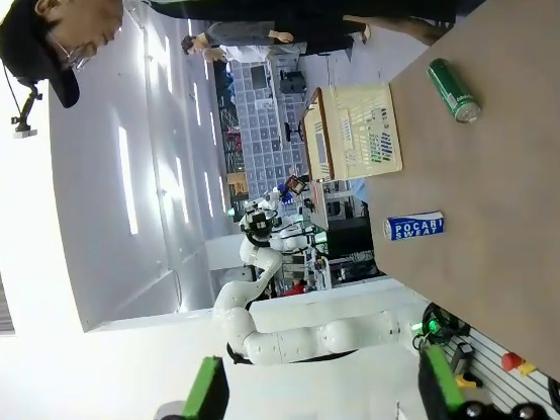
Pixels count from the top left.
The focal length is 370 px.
In reality, the basket is 10 inches wide.
Weighing the blue-and-white can at pixel (427, 223) against the green can at pixel (460, 101) for camera distance, the nearer is the green can.
The vector from the basket at pixel (348, 121) to the blue-and-white can at pixel (427, 223) has a length of 13 inches.
